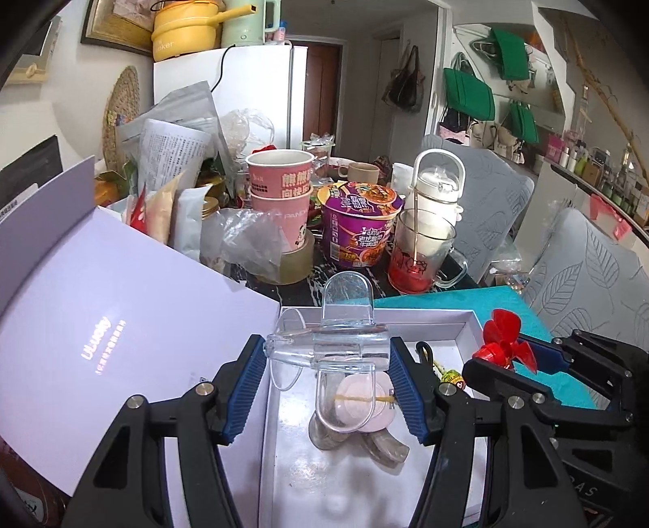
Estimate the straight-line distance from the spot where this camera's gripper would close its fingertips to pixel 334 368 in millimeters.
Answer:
30

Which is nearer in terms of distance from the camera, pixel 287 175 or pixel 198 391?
pixel 198 391

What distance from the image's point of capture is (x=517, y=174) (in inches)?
17.96

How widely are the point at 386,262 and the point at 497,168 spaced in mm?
485

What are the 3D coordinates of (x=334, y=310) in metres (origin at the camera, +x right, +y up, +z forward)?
(0.006, -0.016, 0.116)

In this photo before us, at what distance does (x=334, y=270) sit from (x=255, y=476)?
1.026 ft

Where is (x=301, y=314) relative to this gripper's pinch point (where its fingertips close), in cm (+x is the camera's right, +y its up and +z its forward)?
(-2.1, -0.5, 11.3)

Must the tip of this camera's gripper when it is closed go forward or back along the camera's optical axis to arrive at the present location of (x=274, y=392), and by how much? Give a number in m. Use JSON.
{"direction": "forward", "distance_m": 0.060}

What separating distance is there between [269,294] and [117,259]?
0.708 ft

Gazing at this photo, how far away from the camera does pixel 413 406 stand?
0.238ft

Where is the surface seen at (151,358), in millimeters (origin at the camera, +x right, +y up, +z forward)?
(-112, -55, 129)

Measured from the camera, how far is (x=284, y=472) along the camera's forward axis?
162mm

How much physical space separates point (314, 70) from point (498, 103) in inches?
98.18

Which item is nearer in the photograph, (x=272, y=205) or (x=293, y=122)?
(x=272, y=205)

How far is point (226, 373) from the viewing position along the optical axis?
3.29 inches

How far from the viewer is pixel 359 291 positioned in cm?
11.7

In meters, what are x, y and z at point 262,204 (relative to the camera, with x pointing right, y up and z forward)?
(-0.074, 0.086, 0.289)

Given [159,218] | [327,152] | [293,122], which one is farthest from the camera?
[293,122]

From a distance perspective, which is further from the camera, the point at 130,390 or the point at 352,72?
the point at 352,72

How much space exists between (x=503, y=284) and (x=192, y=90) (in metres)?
1.639

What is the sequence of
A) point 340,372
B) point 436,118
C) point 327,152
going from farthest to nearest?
point 436,118
point 327,152
point 340,372

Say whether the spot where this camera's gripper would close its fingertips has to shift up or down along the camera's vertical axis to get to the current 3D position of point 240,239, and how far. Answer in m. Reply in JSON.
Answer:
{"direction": "up", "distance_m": 0.065}

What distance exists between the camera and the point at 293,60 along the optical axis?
0.569 metres

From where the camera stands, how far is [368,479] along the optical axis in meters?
0.160

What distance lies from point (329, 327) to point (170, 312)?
0.126 meters

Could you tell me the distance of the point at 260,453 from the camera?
13.1cm

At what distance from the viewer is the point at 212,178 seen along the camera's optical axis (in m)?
0.358
